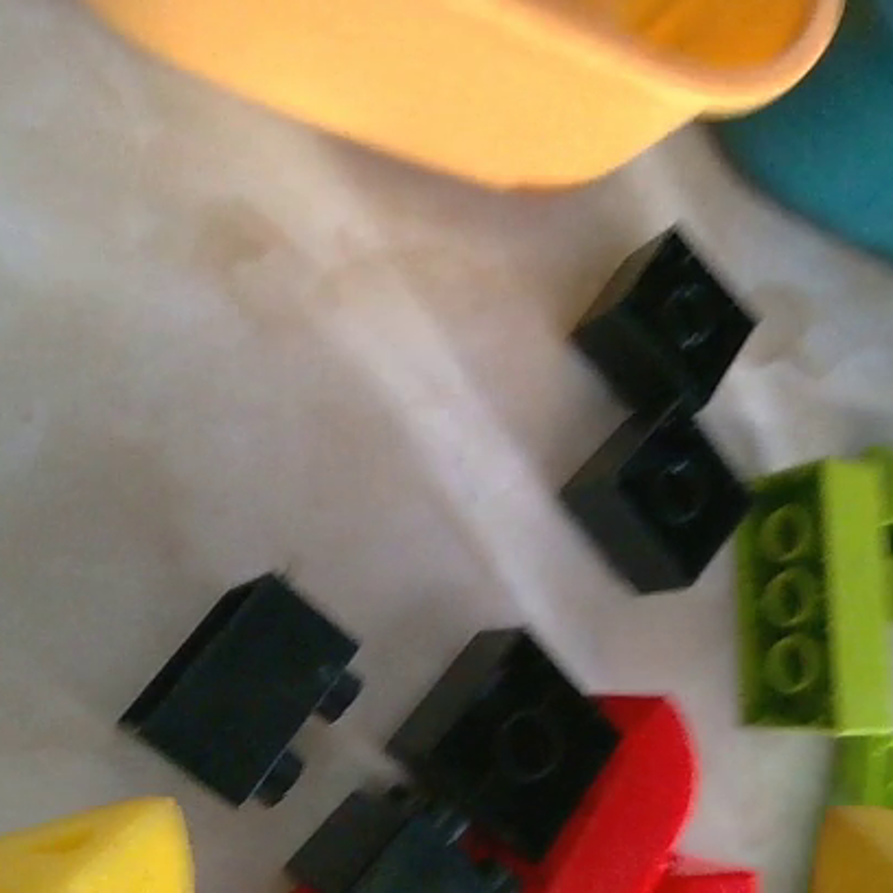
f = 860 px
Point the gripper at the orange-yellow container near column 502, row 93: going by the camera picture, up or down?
Up.

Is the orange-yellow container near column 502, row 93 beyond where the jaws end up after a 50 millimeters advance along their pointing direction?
Yes.

